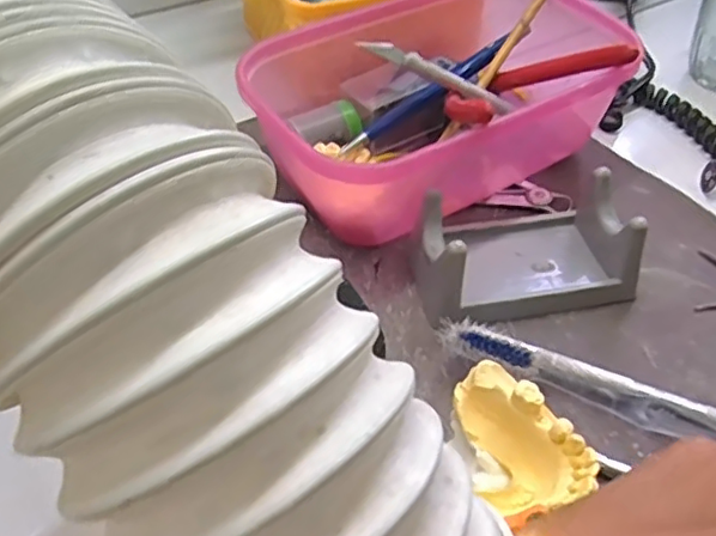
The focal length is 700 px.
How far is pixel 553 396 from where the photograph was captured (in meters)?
0.275

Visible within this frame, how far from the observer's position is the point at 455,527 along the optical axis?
11.3cm

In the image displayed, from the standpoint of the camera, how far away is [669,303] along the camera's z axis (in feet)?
1.029

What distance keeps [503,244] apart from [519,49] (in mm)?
160

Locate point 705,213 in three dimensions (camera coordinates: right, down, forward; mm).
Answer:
(181, -28, 355)

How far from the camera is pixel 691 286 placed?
322mm

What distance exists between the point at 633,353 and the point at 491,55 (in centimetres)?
17.5

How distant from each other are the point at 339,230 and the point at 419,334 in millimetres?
65

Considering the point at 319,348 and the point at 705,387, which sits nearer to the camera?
the point at 319,348

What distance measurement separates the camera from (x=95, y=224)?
0.094 metres

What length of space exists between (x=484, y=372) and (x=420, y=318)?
60 millimetres

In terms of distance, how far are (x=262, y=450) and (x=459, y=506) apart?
37 mm

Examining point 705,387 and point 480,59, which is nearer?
point 705,387

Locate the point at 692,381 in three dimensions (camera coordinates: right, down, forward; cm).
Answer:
(13.9, 4.7, 28.5)

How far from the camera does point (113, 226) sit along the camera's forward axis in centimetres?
9.5

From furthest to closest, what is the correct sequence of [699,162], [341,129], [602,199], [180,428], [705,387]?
1. [699,162]
2. [341,129]
3. [602,199]
4. [705,387]
5. [180,428]

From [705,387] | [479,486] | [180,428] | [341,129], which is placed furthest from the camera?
[341,129]

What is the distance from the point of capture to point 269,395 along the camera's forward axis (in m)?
0.098

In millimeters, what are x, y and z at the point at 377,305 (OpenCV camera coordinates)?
(9, 17, 309)

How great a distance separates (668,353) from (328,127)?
194 mm

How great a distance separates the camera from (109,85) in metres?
0.103

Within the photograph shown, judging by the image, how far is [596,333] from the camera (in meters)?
0.301

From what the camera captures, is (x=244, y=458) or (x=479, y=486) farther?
(x=479, y=486)
